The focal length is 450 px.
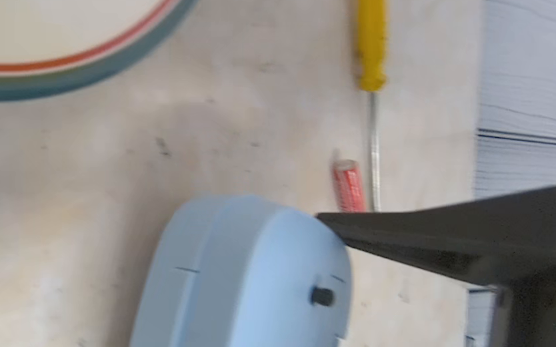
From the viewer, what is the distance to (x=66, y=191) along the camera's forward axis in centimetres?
12.3

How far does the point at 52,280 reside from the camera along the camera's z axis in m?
0.120

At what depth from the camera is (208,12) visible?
17.8 centimetres

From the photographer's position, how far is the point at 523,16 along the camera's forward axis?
2.195 ft

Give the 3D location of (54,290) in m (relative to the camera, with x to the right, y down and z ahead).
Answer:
(-0.066, 0.033, 0.121)

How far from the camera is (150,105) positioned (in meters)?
0.152

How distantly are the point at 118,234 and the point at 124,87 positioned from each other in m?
0.046

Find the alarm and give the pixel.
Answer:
(235, 341)

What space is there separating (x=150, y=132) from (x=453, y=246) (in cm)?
10.2

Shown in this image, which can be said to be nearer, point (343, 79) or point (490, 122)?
point (343, 79)

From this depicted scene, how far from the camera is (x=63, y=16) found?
106 mm

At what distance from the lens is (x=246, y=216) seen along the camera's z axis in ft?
0.458

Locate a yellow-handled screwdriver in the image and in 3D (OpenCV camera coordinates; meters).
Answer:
[371, 30], at (0.052, -0.080, 0.297)

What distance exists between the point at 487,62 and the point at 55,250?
26.52 inches

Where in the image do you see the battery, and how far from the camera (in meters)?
(348, 184), 0.286 meters

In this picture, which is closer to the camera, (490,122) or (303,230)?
(303,230)

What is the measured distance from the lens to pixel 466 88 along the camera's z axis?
0.599m

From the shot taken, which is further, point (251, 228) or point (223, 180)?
point (223, 180)

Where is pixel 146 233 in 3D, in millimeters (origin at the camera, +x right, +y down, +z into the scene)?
(-47, 20, 153)
